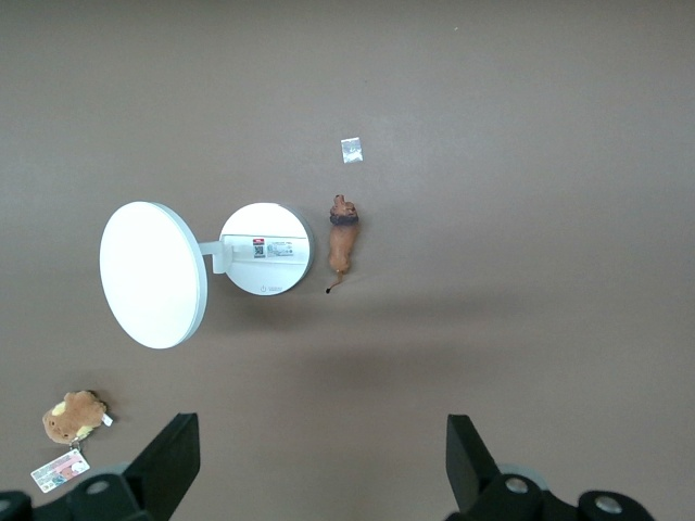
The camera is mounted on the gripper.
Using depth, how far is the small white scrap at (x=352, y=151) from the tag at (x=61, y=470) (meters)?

0.629

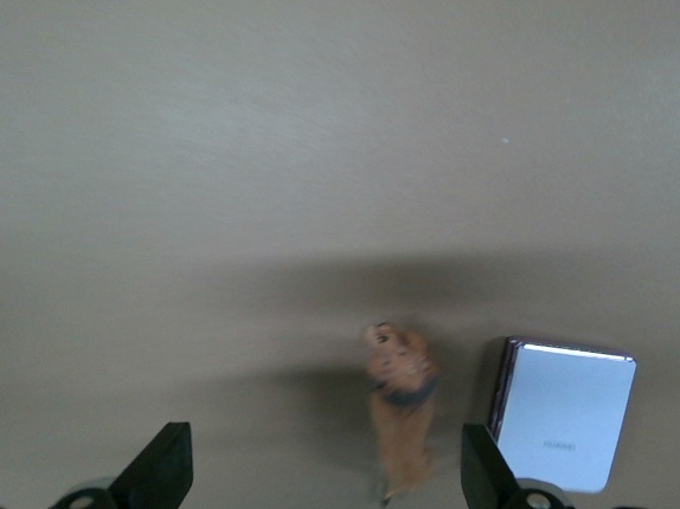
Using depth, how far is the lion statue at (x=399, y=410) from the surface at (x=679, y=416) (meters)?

0.201

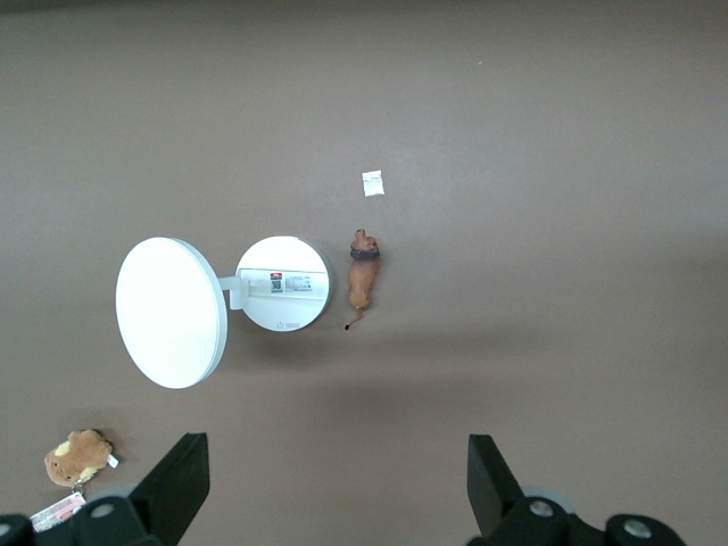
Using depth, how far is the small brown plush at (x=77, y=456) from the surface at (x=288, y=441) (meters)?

0.276

